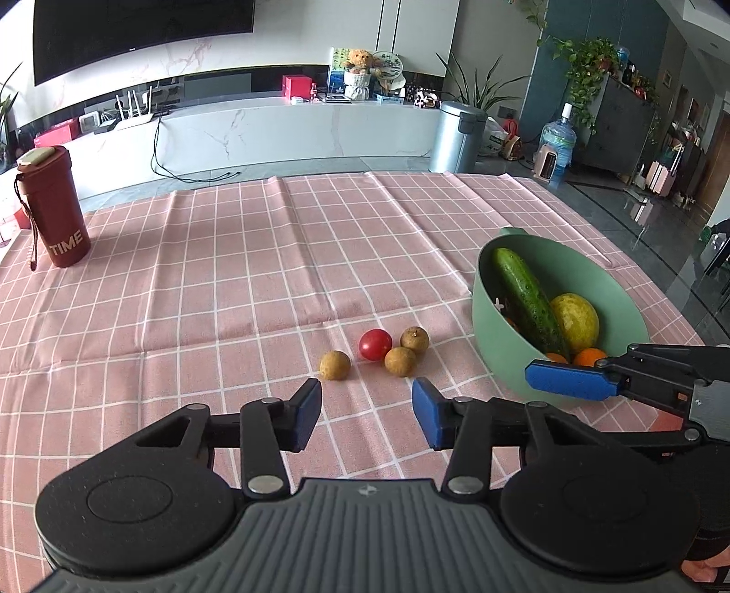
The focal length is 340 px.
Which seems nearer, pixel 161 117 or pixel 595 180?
pixel 161 117

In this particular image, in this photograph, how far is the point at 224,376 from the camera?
261 millimetres

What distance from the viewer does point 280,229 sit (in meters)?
0.422

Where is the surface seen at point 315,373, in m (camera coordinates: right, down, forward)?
(-0.043, 0.057, 0.277)

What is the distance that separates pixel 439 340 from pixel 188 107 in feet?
5.676

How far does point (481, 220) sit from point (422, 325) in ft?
0.886

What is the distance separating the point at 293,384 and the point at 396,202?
0.347 m

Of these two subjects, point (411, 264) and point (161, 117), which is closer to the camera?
point (411, 264)

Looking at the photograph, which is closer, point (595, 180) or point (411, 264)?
point (411, 264)

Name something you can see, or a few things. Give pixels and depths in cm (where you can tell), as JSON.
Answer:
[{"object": "red tomato", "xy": [376, 344], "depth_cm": 28.3}, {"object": "cucumber", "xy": [524, 300], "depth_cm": 29.0}, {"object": "green bowl", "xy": [493, 319], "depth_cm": 24.8}, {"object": "dark red bottle", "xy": [52, 211]}, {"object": "pink checked cloth", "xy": [227, 283], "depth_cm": 34.1}]

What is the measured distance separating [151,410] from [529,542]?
276 millimetres

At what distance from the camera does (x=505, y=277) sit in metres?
0.302

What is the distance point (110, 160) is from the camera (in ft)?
3.818

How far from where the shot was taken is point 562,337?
0.278 m

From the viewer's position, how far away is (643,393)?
0.128m

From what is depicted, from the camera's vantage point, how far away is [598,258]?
49.0 centimetres

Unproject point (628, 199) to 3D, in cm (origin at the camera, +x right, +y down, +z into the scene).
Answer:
(236.4, -95.0, 228.8)

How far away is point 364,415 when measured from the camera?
0.835 feet
